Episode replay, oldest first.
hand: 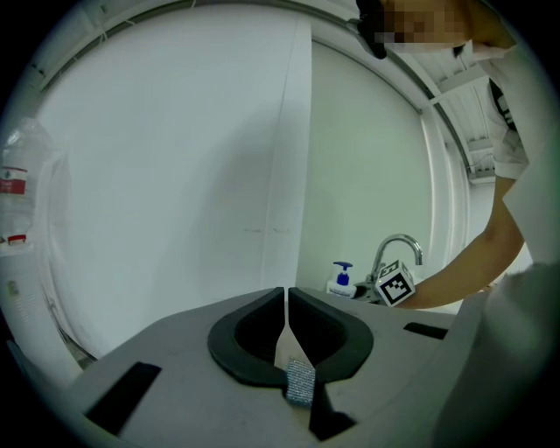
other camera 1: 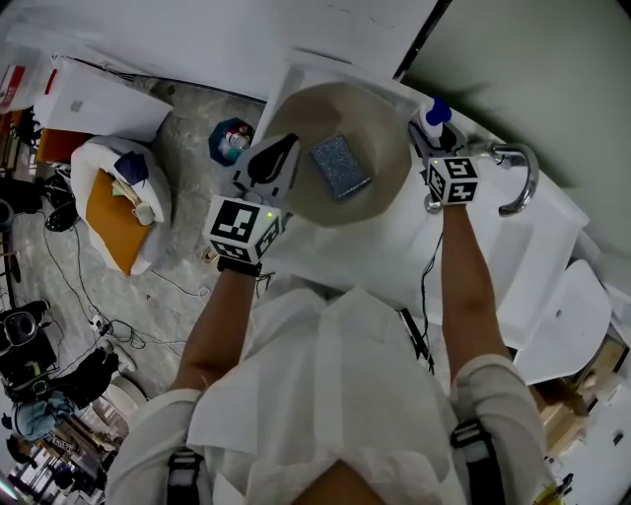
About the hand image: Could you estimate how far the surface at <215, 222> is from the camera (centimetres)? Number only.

30.4

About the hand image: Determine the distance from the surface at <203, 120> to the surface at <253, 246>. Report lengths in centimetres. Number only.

37.8

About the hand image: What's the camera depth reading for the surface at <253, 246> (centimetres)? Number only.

32.9

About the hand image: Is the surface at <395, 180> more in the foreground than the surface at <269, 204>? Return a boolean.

False

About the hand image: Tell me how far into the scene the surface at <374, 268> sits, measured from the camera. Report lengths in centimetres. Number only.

37.6

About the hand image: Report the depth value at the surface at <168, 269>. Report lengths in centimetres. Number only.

27.6

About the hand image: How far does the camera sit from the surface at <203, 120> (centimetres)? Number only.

27.8

